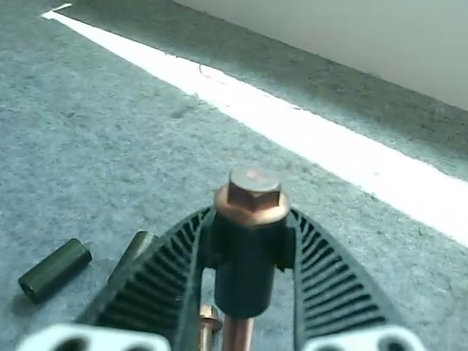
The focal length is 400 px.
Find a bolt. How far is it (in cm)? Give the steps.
Position in the image: (253, 190)
Endpoints: (228, 187), (279, 191)
Apparent span = √((279 - 228)² + (191 - 187)²) = 51 px
True span ≈ 1.4 cm
Distance from the camera = focal length · true span / apparent span = 400 · 1.4 / 51 = 11.0 cm
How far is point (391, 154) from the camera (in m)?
0.359
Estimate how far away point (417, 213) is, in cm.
30.1
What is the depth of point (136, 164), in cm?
31.3
